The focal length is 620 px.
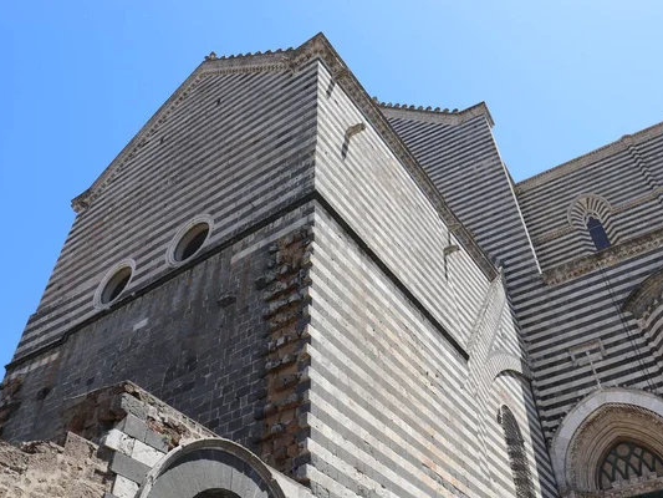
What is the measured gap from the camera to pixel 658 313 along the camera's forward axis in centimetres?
1231

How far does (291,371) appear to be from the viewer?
21.9ft

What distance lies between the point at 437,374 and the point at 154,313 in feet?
14.4

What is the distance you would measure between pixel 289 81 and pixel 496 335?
6.70 meters

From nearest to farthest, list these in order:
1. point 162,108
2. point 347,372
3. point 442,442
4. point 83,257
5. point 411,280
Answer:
point 347,372 < point 442,442 < point 411,280 < point 83,257 < point 162,108

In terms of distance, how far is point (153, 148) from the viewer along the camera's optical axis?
1346 centimetres

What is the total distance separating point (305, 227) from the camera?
26.4ft

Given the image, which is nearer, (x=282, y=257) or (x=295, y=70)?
(x=282, y=257)

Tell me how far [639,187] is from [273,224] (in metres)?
13.5

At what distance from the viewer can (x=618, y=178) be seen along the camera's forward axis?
18.5 meters

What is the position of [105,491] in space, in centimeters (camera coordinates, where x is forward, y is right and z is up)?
(419, -152, -162)

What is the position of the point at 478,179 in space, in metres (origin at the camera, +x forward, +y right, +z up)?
(18.77, 4.47, 2.10)

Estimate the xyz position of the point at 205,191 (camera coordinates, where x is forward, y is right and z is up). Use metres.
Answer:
(10.60, -2.14, 0.98)

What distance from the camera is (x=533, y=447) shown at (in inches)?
466

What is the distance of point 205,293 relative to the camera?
8.62m

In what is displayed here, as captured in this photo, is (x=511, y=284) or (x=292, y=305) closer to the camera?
(x=292, y=305)

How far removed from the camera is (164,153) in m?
12.9

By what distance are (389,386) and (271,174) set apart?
11.9 ft

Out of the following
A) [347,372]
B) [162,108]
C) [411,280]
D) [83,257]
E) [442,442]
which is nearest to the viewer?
[347,372]

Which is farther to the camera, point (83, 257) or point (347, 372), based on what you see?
point (83, 257)

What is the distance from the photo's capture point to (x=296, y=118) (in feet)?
33.0

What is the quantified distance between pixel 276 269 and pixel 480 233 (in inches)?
425

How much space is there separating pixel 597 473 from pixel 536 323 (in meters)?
3.81
